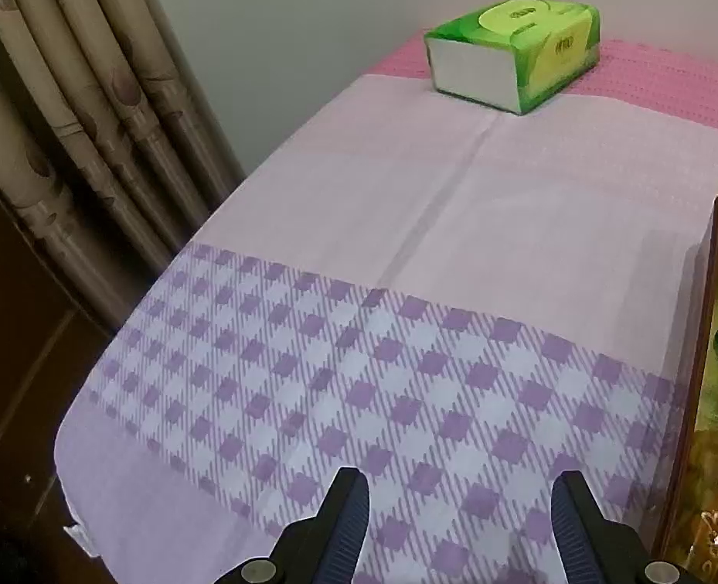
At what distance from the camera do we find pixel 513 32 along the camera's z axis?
0.313 meters

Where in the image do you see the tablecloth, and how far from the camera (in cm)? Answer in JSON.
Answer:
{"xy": [379, 235], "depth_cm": 28.8}

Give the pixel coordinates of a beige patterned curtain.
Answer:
[39, 88]

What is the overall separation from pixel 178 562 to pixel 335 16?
644 millimetres

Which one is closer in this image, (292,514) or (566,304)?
(292,514)

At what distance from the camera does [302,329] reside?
0.851ft

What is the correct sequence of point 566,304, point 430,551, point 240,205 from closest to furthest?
point 430,551 → point 566,304 → point 240,205

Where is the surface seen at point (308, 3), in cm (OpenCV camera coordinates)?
(-9.1, -41.0, 58.9)

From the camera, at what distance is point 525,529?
6.19 inches

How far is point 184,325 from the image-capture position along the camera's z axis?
0.295 meters

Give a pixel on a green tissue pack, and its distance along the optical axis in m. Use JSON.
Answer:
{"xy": [518, 53], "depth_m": 0.303}

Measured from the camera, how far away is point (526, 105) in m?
0.333

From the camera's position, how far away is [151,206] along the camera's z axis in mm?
854

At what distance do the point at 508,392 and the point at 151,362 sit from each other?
219 mm

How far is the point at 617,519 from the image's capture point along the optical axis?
0.484 ft

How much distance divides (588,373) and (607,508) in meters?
0.063

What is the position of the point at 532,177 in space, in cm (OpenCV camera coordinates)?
(10.8, -7.6, 28.6)

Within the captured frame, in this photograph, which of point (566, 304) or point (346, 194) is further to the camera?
point (346, 194)

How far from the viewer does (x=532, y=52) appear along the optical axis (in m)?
0.305

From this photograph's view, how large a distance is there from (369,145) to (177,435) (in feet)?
0.811
